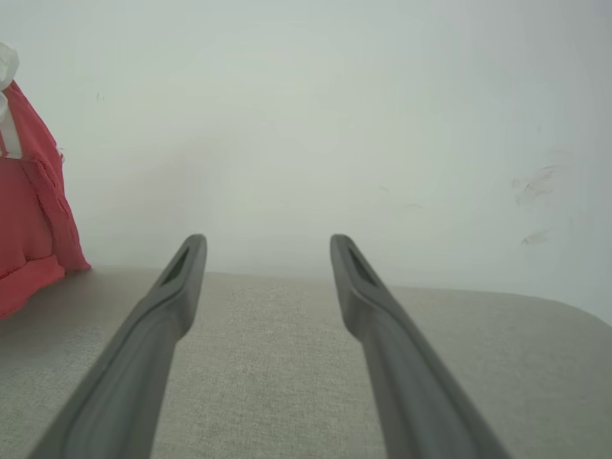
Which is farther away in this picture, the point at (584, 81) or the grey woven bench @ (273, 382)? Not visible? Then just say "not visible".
point at (584, 81)
